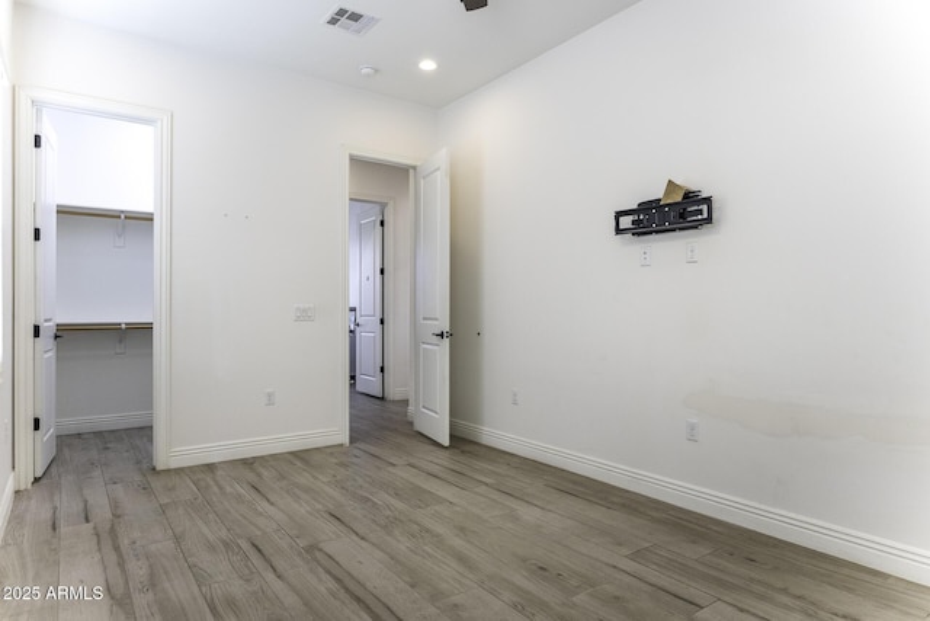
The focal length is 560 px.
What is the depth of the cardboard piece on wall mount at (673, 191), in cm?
303.3
